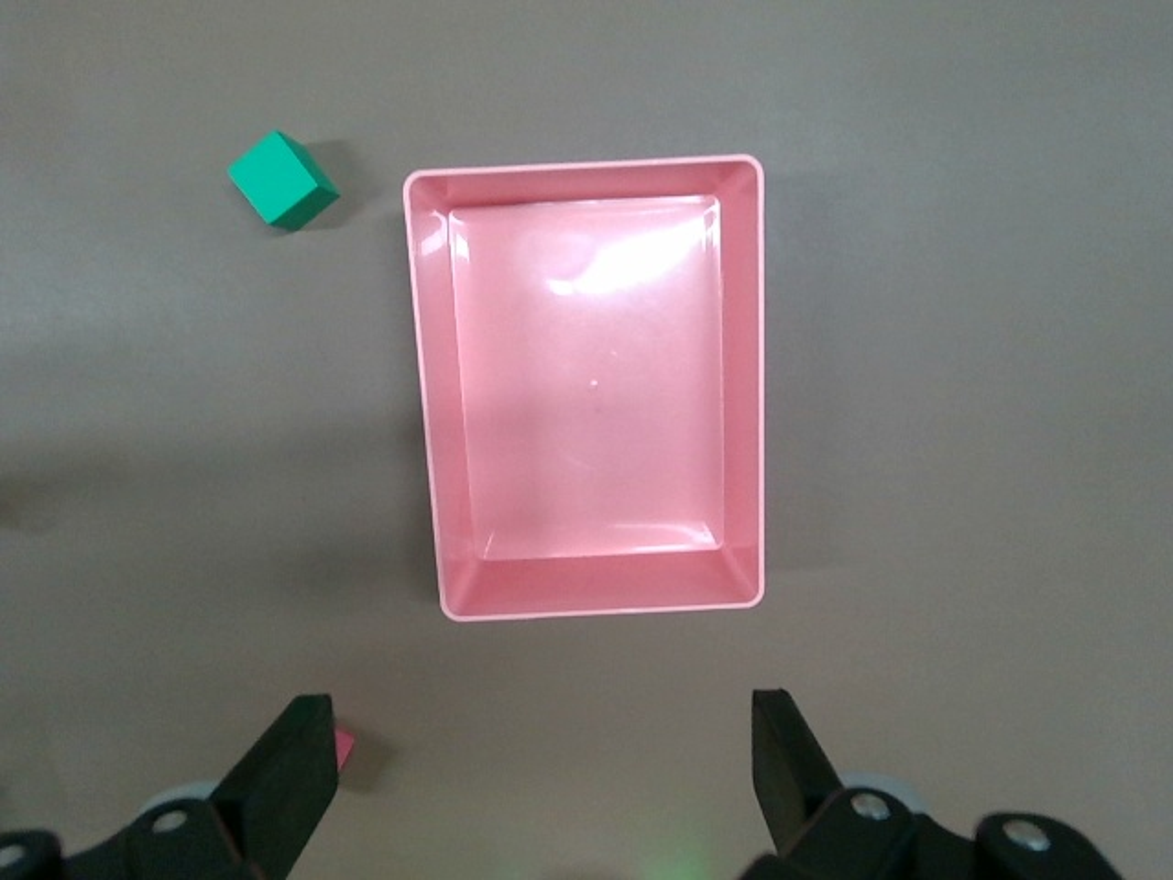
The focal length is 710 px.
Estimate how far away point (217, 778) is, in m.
0.670
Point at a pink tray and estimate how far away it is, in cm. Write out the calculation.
Location: (433, 404)
Endpoints: (422, 397), (763, 381)
Apparent size = sqrt((763 - 422)^2 + (397 - 381)^2) = 341 px
Physical size: about 24.4 cm
Depth = focal length * physical size / apparent size = 710 * 24.4 / 341 = 50.8 cm
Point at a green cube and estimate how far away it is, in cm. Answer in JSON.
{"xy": [281, 180], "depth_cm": 51.6}
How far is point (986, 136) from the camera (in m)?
0.552
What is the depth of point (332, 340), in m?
0.588
